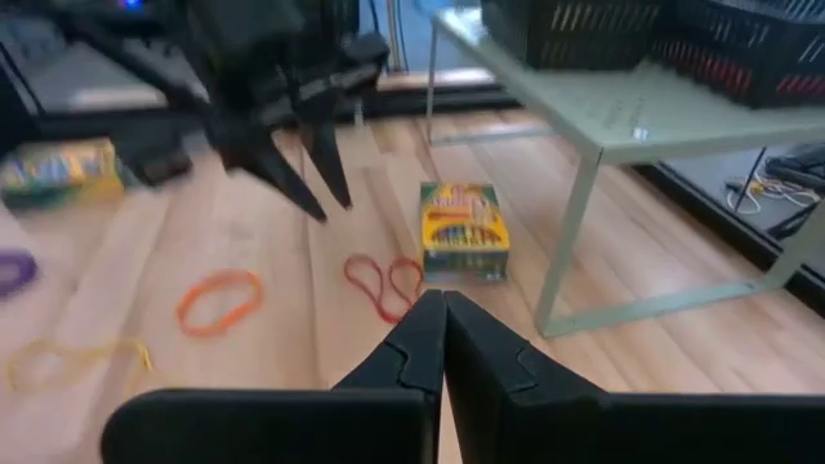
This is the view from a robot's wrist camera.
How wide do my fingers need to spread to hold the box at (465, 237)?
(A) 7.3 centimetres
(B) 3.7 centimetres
(A) 7.3 centimetres

